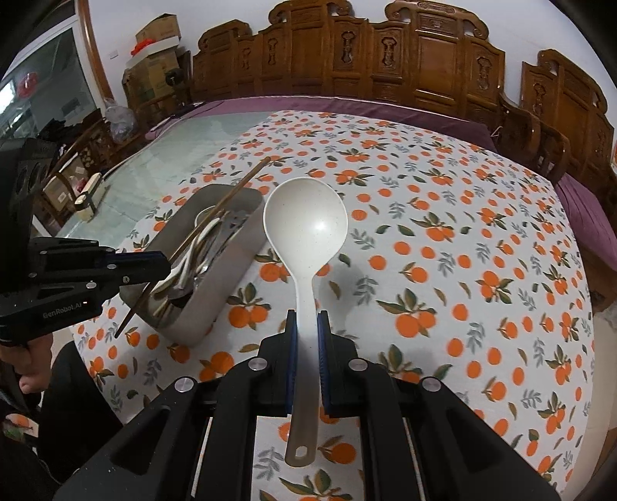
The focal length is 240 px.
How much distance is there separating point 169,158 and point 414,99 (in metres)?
1.104

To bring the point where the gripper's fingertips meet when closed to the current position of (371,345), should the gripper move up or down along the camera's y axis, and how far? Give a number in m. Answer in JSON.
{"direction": "down", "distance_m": 0.047}

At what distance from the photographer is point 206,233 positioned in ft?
1.056

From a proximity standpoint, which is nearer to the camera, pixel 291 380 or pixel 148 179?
pixel 291 380

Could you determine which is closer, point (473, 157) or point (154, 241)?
point (154, 241)

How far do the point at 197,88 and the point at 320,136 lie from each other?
172.8 centimetres

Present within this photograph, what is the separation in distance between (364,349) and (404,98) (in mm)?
1209

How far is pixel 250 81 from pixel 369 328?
166.3cm

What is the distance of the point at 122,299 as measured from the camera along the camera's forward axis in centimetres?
21.5

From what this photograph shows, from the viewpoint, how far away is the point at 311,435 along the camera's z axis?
0.080m

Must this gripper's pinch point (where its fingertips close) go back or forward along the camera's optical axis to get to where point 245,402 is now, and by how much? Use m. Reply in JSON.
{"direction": "back", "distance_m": 0.068}

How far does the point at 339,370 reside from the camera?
0.080 metres

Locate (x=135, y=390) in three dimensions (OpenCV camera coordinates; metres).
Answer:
(-0.207, 0.157, 0.198)

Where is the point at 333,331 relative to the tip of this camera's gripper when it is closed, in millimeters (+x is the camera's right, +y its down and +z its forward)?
(26, 35, 102)

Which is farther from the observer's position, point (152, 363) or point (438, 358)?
point (152, 363)

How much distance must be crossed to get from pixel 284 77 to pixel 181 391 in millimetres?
1563

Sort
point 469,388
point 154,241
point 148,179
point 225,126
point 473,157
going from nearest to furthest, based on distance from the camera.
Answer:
point 469,388
point 154,241
point 473,157
point 148,179
point 225,126

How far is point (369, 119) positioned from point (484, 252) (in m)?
0.469

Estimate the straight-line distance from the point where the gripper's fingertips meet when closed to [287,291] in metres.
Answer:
0.137

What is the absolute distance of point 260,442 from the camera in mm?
168

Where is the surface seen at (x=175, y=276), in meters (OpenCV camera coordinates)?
(-0.175, 0.021, 0.281)

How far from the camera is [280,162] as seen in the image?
1.429 ft

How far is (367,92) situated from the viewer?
3.208ft

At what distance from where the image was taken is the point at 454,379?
180 millimetres

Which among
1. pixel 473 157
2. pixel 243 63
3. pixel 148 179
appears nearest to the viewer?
pixel 473 157

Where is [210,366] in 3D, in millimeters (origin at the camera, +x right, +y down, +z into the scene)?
(-102, 112, 218)

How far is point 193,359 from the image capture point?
22.3 cm
